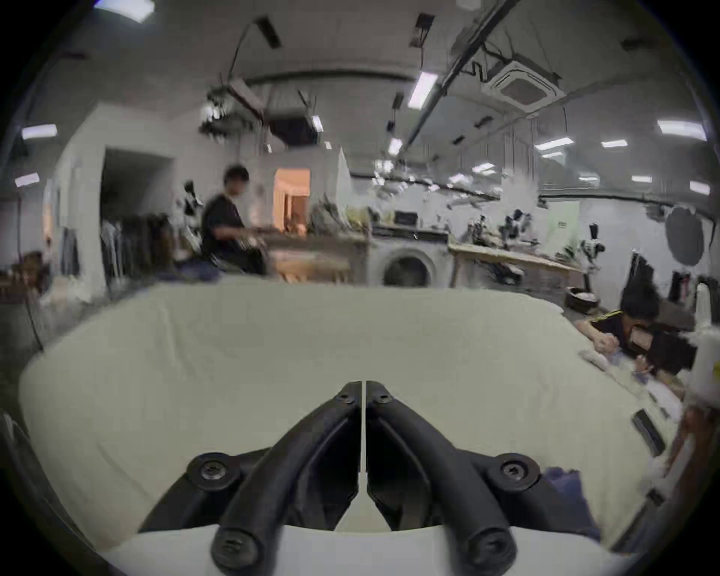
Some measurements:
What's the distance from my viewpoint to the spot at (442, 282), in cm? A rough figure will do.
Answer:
157
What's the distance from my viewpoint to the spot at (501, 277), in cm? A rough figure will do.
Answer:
370
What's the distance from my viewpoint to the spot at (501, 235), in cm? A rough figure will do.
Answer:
437
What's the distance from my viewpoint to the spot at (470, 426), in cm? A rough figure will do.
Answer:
29
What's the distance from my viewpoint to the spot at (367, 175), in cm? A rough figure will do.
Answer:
766
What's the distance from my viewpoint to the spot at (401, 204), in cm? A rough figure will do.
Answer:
788
